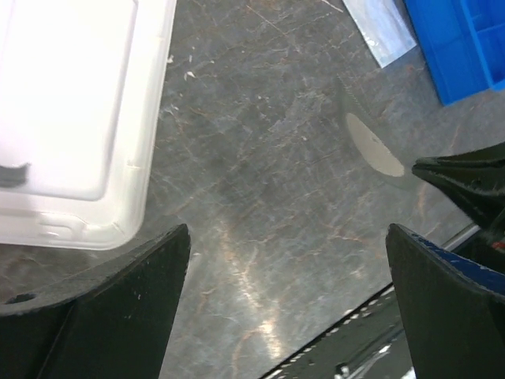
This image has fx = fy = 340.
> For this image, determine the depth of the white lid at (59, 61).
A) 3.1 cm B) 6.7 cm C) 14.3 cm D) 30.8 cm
D
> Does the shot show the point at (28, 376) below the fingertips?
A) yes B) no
A
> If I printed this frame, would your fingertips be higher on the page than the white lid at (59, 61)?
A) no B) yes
A
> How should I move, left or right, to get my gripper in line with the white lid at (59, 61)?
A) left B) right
A
